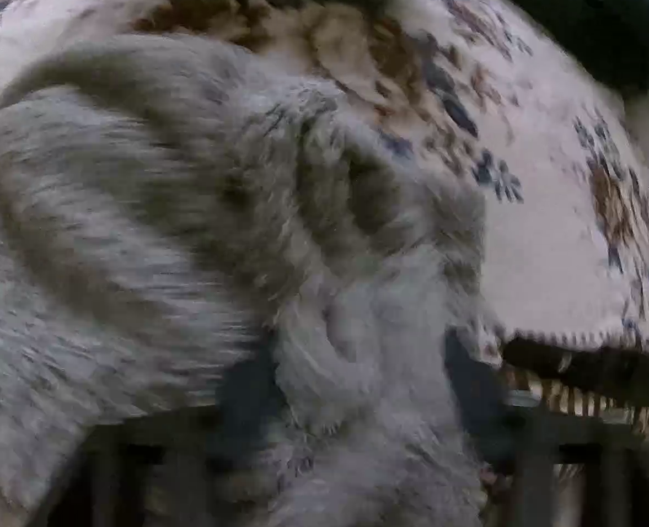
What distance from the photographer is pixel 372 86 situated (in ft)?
0.93

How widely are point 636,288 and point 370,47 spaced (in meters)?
0.52

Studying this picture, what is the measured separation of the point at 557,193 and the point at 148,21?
0.49 m

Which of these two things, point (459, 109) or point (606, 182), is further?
point (606, 182)

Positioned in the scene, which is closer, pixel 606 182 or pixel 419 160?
pixel 419 160

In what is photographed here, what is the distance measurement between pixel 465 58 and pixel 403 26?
91 mm

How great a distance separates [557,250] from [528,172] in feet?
0.31

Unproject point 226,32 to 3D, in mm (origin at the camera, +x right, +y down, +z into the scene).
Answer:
(-98, -216, 256)

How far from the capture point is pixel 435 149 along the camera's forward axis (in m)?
0.28

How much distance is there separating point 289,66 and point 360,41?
98 millimetres

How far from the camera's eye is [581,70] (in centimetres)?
49.9

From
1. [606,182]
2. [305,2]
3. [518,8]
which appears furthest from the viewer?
[518,8]

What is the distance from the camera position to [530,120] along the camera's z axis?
35.3 centimetres

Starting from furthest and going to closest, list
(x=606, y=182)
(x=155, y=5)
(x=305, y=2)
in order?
(x=606, y=182), (x=305, y=2), (x=155, y=5)

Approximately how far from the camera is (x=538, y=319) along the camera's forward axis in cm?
27.1

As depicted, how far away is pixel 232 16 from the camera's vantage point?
26.5cm

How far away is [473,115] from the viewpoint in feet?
1.04

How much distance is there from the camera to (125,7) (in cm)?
22.9

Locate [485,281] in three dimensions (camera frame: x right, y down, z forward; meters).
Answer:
(0.135, 0.017, 0.262)

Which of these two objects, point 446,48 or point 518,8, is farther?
point 518,8

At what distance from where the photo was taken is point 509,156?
12.55 inches

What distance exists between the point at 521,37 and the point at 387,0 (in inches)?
11.74

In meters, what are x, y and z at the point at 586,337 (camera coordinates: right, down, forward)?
(0.292, 0.089, 0.290)
